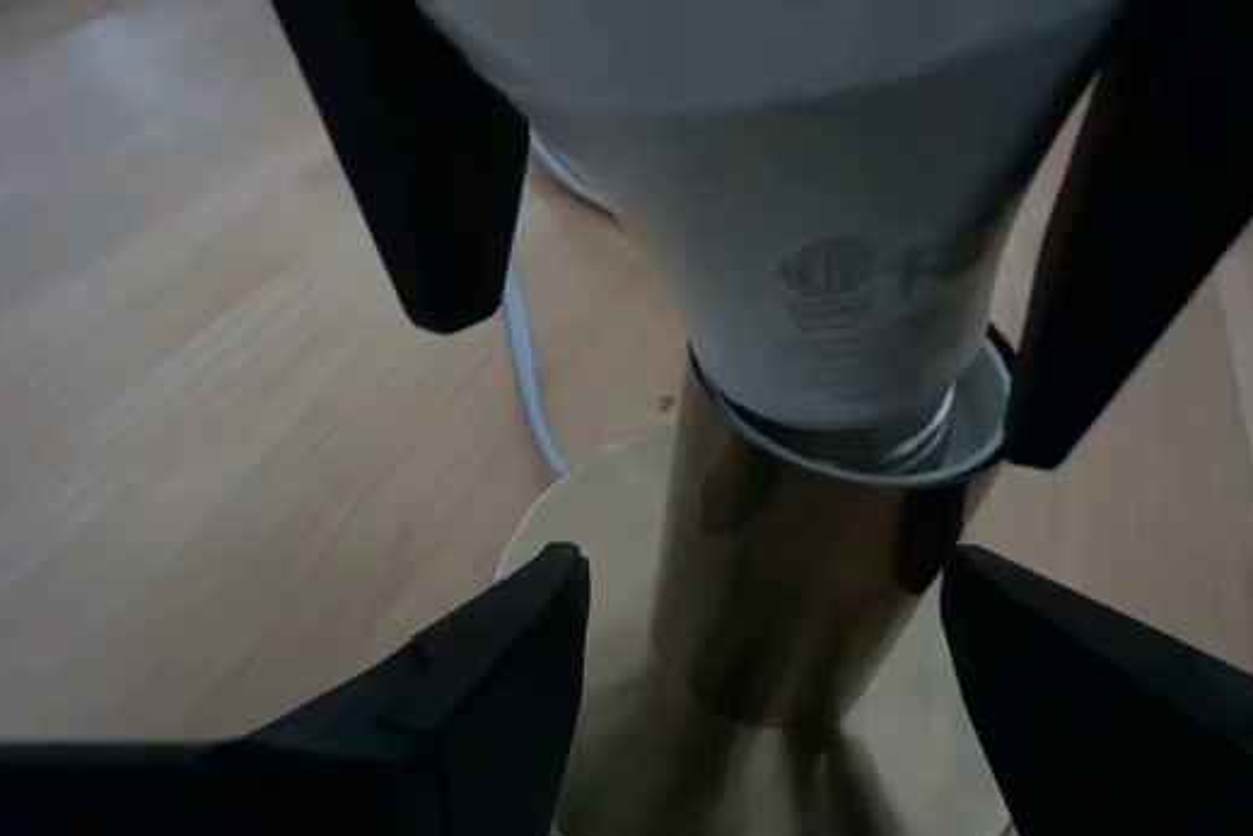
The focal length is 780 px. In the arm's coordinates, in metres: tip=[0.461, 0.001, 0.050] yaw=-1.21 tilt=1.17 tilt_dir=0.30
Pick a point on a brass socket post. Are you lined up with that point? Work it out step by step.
Brass socket post: pixel (797, 581)
Where the gripper would land if it went straight down: (740, 647)
Offset right in the picture ≈ 0.002 m
Offset up in the picture ≈ -0.008 m (as if seen from straight overhead; perspective puts the point's pixel above the landing spot)
Picture right, in the arm's axes = (cos(yaw), sin(yaw)) = (cos(-1.21), sin(-1.21)) = (0.353, -0.936)
Picture up, in the arm's axes = (-sin(yaw), cos(yaw)) = (0.936, 0.353)
Move = offset right × picture right + offset up × picture up = 0.002 × (0.353, -0.936) + (-0.008) × (0.936, 0.353) = (-0.007, -0.005) m
New position = tip + move = (0.461, 0.001) + (-0.007, -0.005) = (0.454, -0.004) m
Length of the move = √((-0.007)² + (-0.005)²) = 0.009 m
Lined up (within 0.02 m)? 0.009 < 0.02, so yes
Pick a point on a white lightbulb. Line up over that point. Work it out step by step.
White lightbulb: pixel (807, 170)
Where the gripper would land if it went straight down: (740, 647)
Offset right in the picture ≈ -0.012 m (as if seen from straight overhead; perspective puts the point's pixel right of the landing spot)
Offset up in the picture ≈ -0.019 m (as if seen from straight overhead; perspective puts the point's pixel above the landing spot)
Picture right, in the arm's axes = (cos(yaw), sin(yaw)) = (cos(-1.21), sin(-1.21)) = (0.353, -0.936)
Picture up, in the arm's axes = (-sin(yaw), cos(yaw)) = (0.936, 0.353)
Move = offset right × picture right + offset up × picture up = -0.012 × (0.353, -0.936) + (-0.019) × (0.936, 0.353) = (-0.022, 0.005) m
New position = tip + move = (0.461, 0.001) + (-0.022, 0.005) = (0.439, 0.006) m
Length of the move = √((-0.022)² + 0.005²) = 0.023 m
Lined up before moving (within 0.02 m)? 0.023 ≥ 0.02, so no
